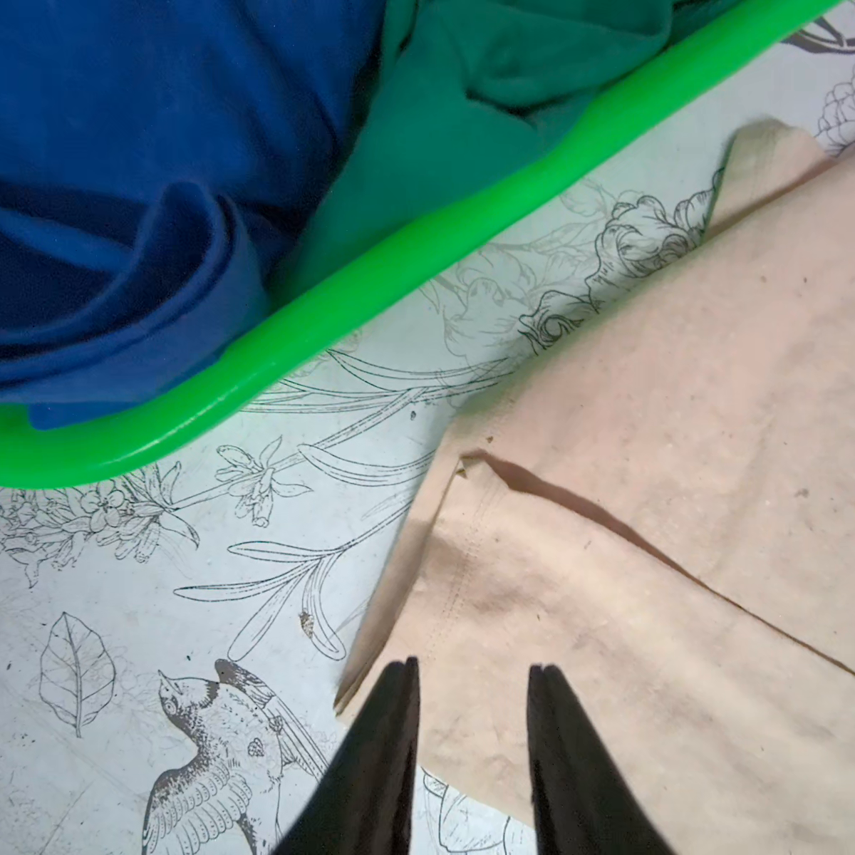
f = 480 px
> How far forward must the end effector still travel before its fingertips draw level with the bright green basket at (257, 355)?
6.3 centimeters.
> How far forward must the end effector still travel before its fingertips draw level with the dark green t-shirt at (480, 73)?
8.5 centimeters.
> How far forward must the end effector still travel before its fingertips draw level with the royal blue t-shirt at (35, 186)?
6.7 centimeters.
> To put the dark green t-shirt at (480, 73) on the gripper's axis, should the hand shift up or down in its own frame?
Up.
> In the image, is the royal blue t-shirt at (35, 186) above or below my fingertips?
Above.
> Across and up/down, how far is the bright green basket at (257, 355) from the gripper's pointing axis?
6.0 centimeters left; 4.3 centimeters up.
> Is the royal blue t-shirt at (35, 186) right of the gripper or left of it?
Left.
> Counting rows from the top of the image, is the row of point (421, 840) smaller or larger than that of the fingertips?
Larger.
